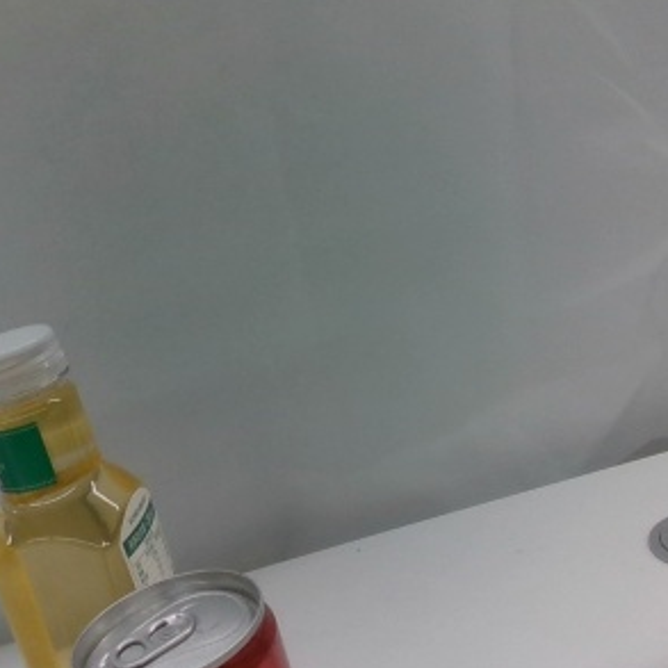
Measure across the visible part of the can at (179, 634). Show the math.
Real span ~ 5.6 cm
Edges: (80, 634), (279, 634)
Apparent span = 279 - 80 = 199 px
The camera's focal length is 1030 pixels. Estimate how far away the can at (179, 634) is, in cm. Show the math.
Distance from the camera = focal length * real span / apparent span = 1030 * 5.6 / 199 = 29.0 cm
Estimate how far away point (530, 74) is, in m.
0.60
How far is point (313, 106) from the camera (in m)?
0.58
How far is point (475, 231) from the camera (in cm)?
61.7
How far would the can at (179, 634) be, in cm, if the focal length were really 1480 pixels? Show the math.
Distance from the camera = focal length * real span / apparent span = 1480 * 5.6 / 199 = 41.6 cm
